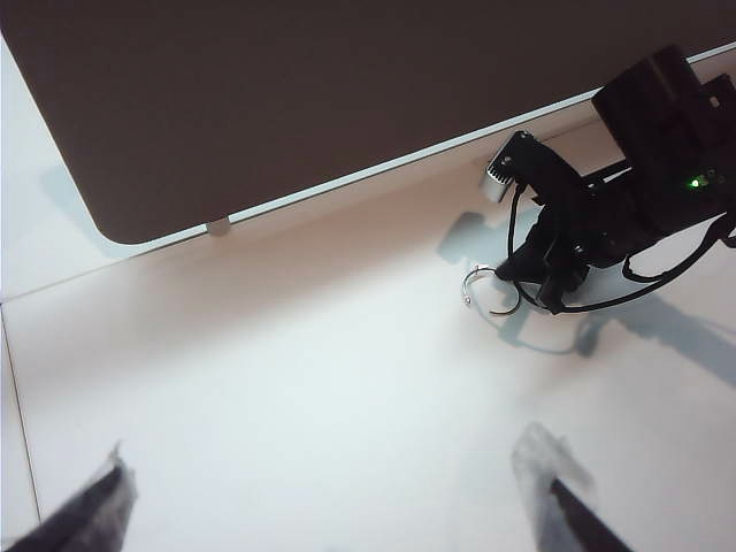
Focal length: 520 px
How much approach distance remains between the fingertips and the earring at (470, 284)? Use millimetres. Use a full sentence.
Projected onto the approach axis, the distance from the fingertips to the earring at (470, 284) comes to 369 mm.
From the jaws, how far left or right is the earring at (470, 284)? Use millimetres. Use a full sentence.
To be in line with the earring at (470, 284), the fingertips should slide 95 mm to the right.
